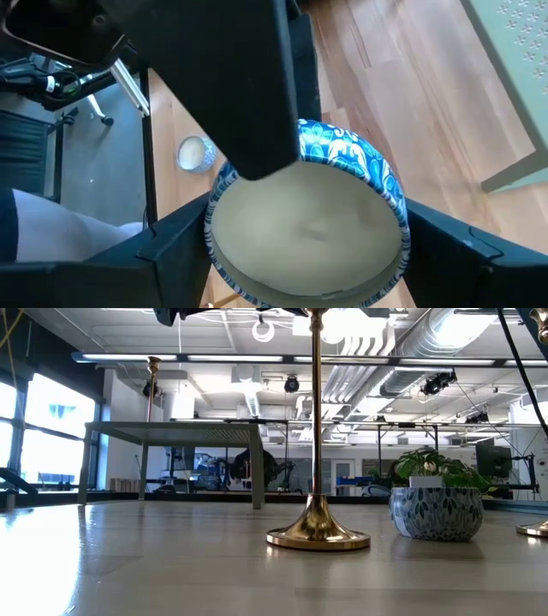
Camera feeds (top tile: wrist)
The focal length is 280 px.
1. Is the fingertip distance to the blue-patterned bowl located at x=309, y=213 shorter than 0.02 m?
Yes.
